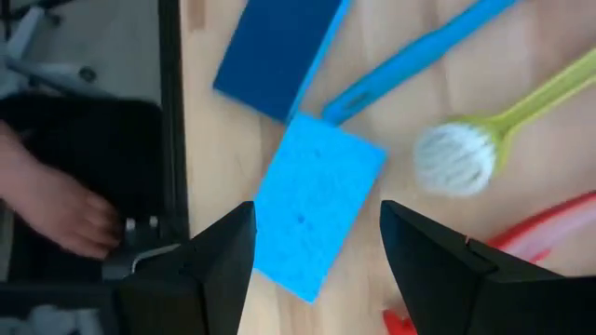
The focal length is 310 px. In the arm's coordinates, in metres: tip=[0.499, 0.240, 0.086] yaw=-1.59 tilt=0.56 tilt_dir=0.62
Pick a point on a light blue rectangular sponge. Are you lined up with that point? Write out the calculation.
Light blue rectangular sponge: pixel (317, 219)
Spot straight below the gripper: (359, 209)
Error right in the picture ~ -0.026 m
Error up in the picture ~ -0.005 m
Picture right, in the arm's axes = (cos(yaw), sin(yaw)) = (cos(-1.59), sin(-1.59)) = (-0.019, -1.000)
Picture up, in the arm's axes = (-sin(yaw), cos(yaw)) = (1.000, -0.019)
Move = error right * picture right + error up * picture up = -0.026 * (-0.019, -1.000) + (-0.005) * (1.000, -0.019) = (-0.005, 0.026) m
Goal = tip + move = (0.499, 0.240) + (-0.005, 0.026) = (0.494, 0.266) m
Distance to move = sqrt((-0.005)**2 + 0.026**2) = 0.026 m
Lined up (within 0.02 m)? 0.026 >= 0.02, so no
